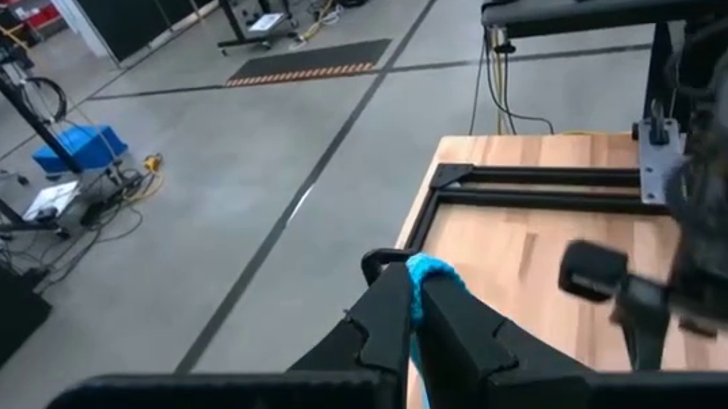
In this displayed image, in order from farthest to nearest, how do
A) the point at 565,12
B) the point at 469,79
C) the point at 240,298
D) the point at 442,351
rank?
the point at 469,79 > the point at 240,298 > the point at 565,12 > the point at 442,351

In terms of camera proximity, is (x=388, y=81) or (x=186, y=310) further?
(x=388, y=81)

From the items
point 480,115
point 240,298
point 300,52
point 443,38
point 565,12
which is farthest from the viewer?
point 300,52

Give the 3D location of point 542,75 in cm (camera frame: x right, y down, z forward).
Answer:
(108.2, -78.2, 262.4)

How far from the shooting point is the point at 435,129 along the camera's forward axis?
2.49 m

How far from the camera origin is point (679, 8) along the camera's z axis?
26.55 inches

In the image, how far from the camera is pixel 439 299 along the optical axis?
0.272 ft

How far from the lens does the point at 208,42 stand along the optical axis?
203.39 inches

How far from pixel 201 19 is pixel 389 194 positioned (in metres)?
4.78

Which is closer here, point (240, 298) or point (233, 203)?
point (240, 298)

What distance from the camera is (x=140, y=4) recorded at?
201.89 inches

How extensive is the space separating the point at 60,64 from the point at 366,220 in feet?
19.25

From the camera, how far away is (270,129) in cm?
307.4

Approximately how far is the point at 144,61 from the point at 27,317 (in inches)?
155.13

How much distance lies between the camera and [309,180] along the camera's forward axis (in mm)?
2475

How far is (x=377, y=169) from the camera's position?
2370 millimetres

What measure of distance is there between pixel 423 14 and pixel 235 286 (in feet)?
9.64

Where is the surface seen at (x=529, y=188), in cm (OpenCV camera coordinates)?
(24.9, -2.3, 65.5)

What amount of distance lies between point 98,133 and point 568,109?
3228 mm

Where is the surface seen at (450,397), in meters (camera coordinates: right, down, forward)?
(0.015, 0.032, 0.073)

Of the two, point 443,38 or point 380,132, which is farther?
point 443,38

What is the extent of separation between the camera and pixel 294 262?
204.2 cm

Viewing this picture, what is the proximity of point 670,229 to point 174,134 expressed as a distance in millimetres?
3567
